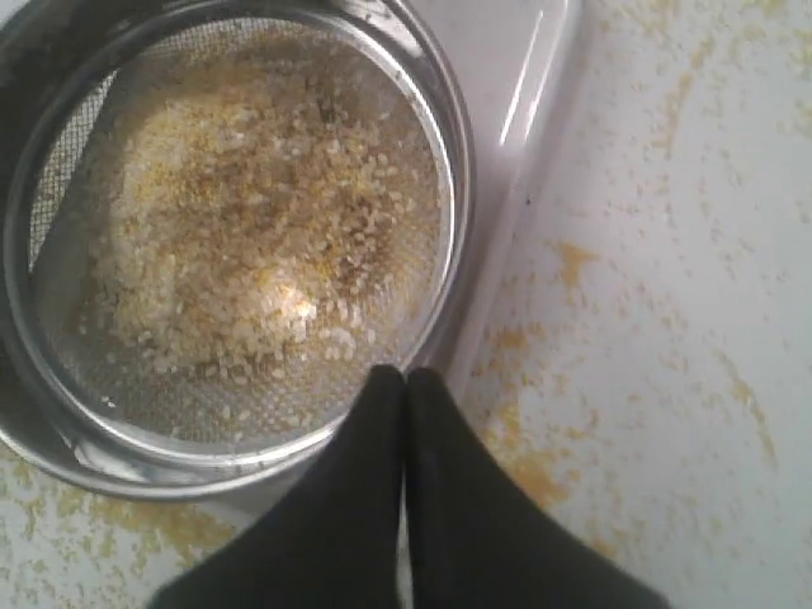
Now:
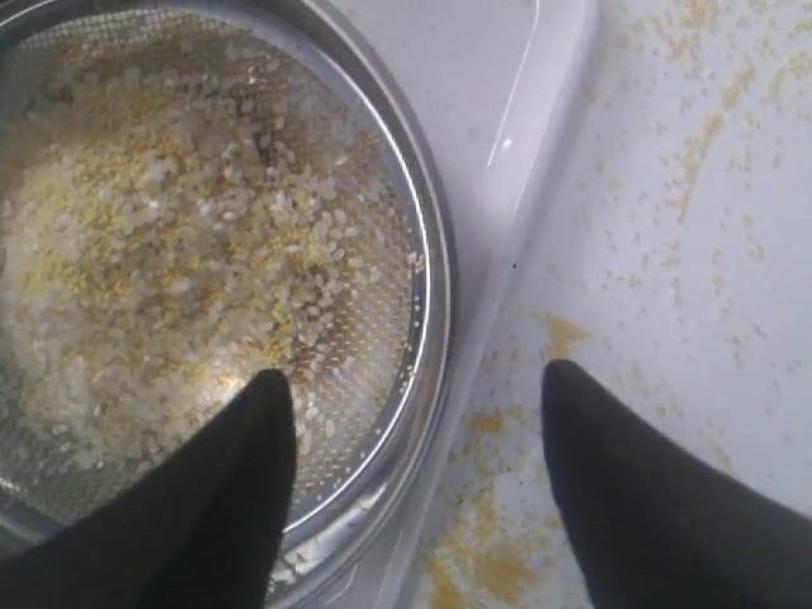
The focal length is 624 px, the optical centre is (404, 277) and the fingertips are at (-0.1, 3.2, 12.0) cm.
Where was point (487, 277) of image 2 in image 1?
[504, 208]
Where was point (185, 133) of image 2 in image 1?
[266, 96]
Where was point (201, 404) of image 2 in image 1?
[264, 309]
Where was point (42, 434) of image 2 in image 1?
[129, 342]
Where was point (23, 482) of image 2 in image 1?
[107, 385]
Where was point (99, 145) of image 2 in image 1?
[202, 98]
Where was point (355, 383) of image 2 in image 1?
[393, 298]
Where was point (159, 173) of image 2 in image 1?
[245, 116]
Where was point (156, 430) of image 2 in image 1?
[225, 333]
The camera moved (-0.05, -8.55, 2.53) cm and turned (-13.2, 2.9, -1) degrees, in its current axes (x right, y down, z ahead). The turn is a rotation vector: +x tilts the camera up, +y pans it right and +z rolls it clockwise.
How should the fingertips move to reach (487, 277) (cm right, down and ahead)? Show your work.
Same point in image 1: (504, 208)
Lens distortion: small
With the camera's turn undone = (504, 208) rotated by (13.2, -2.9, 1) degrees = (479, 59)
Disparity in y = 59 - 277 = -218 px
Pixels from centre = 59 - 277 = -218 px
Depth = (focal length * move down - pixels from centre * move ahead) / disparity = (624 * (-8.55) - (-218) * 2.53) / (-218) = (-5335.2 - (-551.54)) / (-218) = -4783.66 / (-218) = 21.9 cm
Right of the camera = (x - centre x) * depth / focal length = (487 - 404) * 21.9 / 624 = 2.9 cm
Down from the camera = (y - centre y) * depth / focal length = (277 - 277) * 21.9 / 624 = 0.0 cm
Offset = (right, down, depth) - fingertips = (2.9, 0.0, 21.9) - (-0.1, 3.2, 12.0) = (3.0, -3.2, 9.9) cm
Would the fingertips close on that exact spot? no
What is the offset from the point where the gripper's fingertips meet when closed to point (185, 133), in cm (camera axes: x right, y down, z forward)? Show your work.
Same point in image 1: (266, 96)
Lens distortion: small
With the camera's turn undone = (266, 96) rotated by (13.2, -2.9, 1) degrees = (221, -81)
Disparity in y = -81 - 133 = -214 px
Pixels from centre = -81 - 277 = -358 px
Depth = (focal length * move down - pixels from centre * move ahead) / disparity = (624 * (-8.55) - (-358) * 2.53) / (-214) = (-5335.2 - (-905.74)) / (-214) = -4429.46 / (-214) = 20.7 cm
Right of the camera = (x - centre x) * depth / focal length = (185 - 404) * 20.7 / 624 = -7.3 cm
Down from the camera = (y - centre y) * depth / focal length = (133 - 277) * 20.7 / 624 = -4.8 cm
Offset = (right, down, depth) - fingertips = (-7.3, -4.8, 20.7) - (-0.1, 3.2, 12.0) = (-7.2, -8.0, 8.7) cm
Would the fingertips close on that exact spot? no
